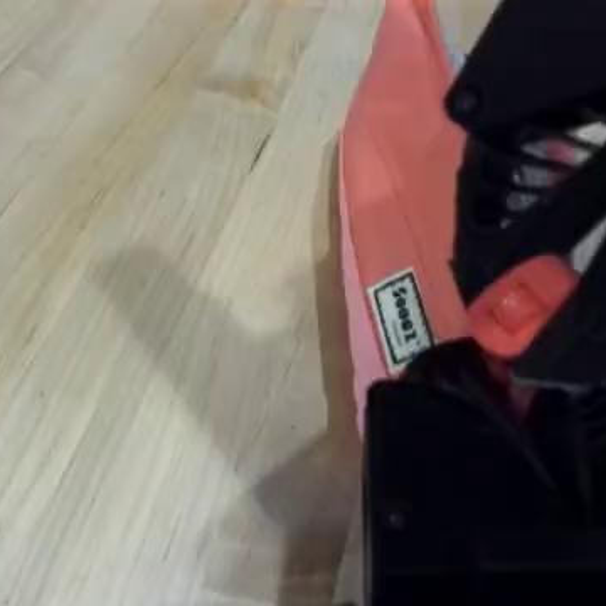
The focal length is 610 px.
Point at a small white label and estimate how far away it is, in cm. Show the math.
Location: (394, 295)
Endpoints: (379, 326), (424, 314)
Apparent span = sqrt((424 - 379)^2 + (326 - 314)^2) = 47 px
True span: about 1.6 cm
Depth = focal length * true span / apparent span = 610 * 1.6 / 47 = 20.8 cm
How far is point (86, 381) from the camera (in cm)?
23.9
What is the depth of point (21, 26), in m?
0.335
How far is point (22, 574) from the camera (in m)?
0.201
